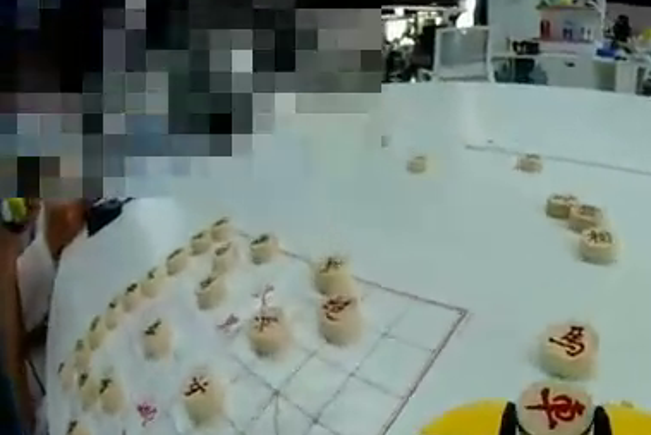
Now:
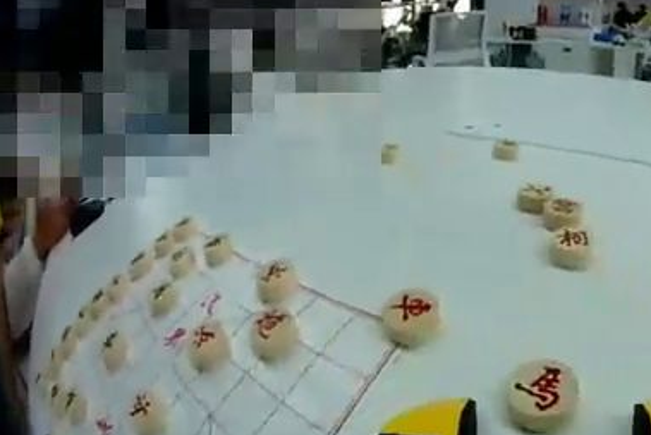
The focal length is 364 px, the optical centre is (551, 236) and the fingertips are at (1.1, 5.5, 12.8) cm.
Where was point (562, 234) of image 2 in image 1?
[589, 234]
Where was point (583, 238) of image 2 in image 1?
[607, 237]
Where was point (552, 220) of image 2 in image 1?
[578, 223]
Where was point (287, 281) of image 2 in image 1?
[344, 274]
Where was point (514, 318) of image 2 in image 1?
[555, 302]
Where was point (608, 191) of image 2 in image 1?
[626, 199]
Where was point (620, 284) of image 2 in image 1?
[642, 275]
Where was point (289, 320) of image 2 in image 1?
[355, 305]
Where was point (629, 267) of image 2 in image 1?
[648, 262]
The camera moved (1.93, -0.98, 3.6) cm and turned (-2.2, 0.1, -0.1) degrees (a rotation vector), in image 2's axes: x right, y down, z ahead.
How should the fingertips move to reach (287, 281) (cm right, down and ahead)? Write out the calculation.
Same point in image 1: (344, 274)
Lens distortion: too large to triangulate
Depth: about 16.2 cm
Right of the camera: about -14.7 cm
Down from the camera: about 2.5 cm
From the fingertips = (right, down, depth) - fingertips = (-14.7, 2.5, 16.2) - (1.1, 5.5, 12.8) = (-15.8, -3.0, 3.4) cm
Between the fingers? no
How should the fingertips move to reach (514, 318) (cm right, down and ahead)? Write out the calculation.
Same point in image 1: (555, 302)
Lens distortion: small
With the camera's turn undone = (555, 302) rotated by (2.2, -0.1, 0.1) degrees = (554, 288)
Parallax in x = 554 - 514 = 40 px
Pixels from centre = 554 - 551 = 3 px
Depth = (focal length * move right - pixels from centre * move ahead) / parallax = (364 * 1.93 - 3 * 3.6) / 40 = (702.52 - 10.8) / 40 = 691.72 / 40 = 17.3 cm
Right of the camera = (x - centre x) * depth / focal length = (514 - 551) * 17.3 / 364 = -1.8 cm
Down from the camera = (y - centre y) * depth / focal length = (318 - 236) * 17.3 / 364 = 3.9 cm
From the fingertips = (right, down, depth) - fingertips = (-1.8, 3.9, 17.3) - (1.1, 5.5, 12.8) = (-2.9, -1.6, 4.5) cm
Between the fingers? no
